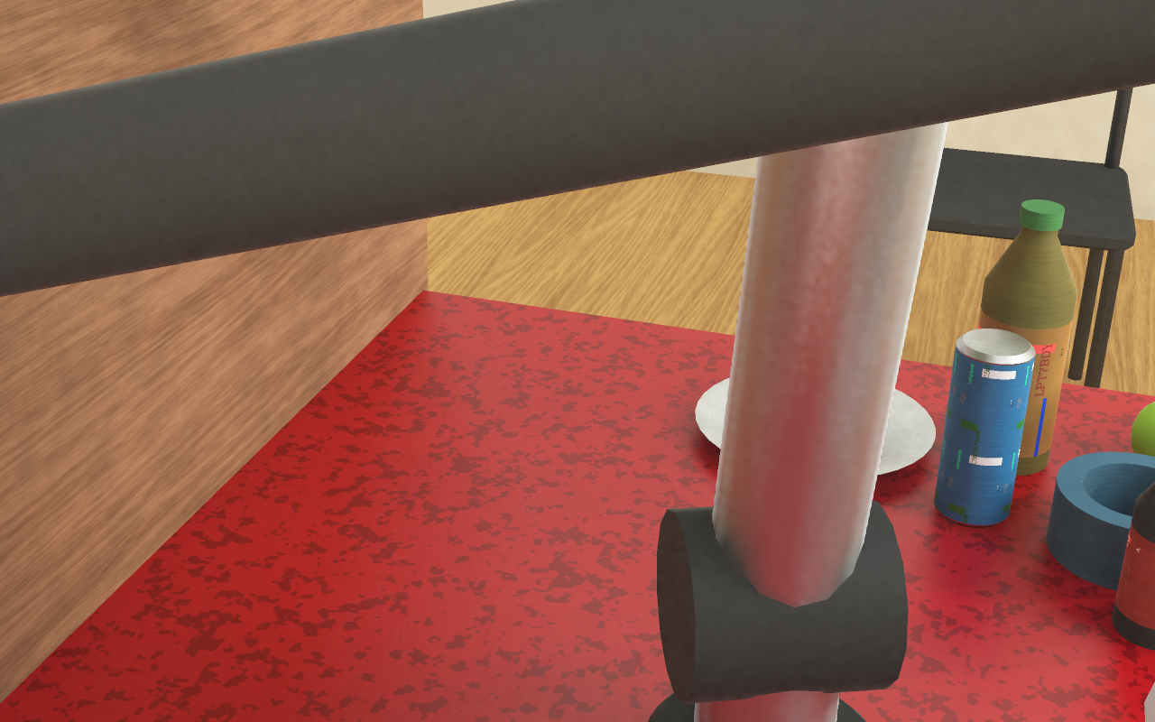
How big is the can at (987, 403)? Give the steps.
Real span ≈ 14.0 cm
Endpoints: (970, 527), (998, 330)
Apparent span = √((998 - 970)² + (527 - 330)²) = 199 px
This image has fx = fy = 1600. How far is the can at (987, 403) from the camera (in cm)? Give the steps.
Distance from the camera = focal length · real span / apparent span = 1600 · 14.0 / 199 = 112.6 cm
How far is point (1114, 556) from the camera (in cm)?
104.9
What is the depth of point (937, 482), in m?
1.135
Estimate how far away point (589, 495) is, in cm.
115.3
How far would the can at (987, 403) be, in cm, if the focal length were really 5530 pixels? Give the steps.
Distance from the camera = focal length · real span / apparent span = 5530 · 14.0 / 199 = 389.0 cm
